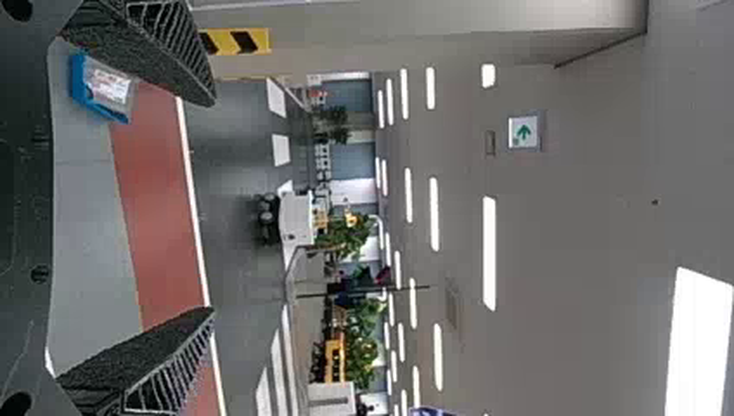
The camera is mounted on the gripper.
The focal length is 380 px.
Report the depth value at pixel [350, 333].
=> From the viewpoint of this photo, pixel [350, 333] is 38.9 feet away.
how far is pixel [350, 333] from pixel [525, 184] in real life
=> The actual distance between pixel [525, 184] and pixel [350, 333] is close to 31.8 feet.
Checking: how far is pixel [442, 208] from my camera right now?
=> The camera is separated from pixel [442, 208] by 20.5 feet.
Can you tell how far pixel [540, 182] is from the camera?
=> Measured from the camera, pixel [540, 182] is 10.1 feet away.
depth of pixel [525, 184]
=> The distance between the camera and pixel [525, 184] comes out to 10.9 feet.
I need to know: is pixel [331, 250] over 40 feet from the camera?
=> no
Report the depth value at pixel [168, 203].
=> The estimated depth of pixel [168, 203] from the camera is 7.8 feet.
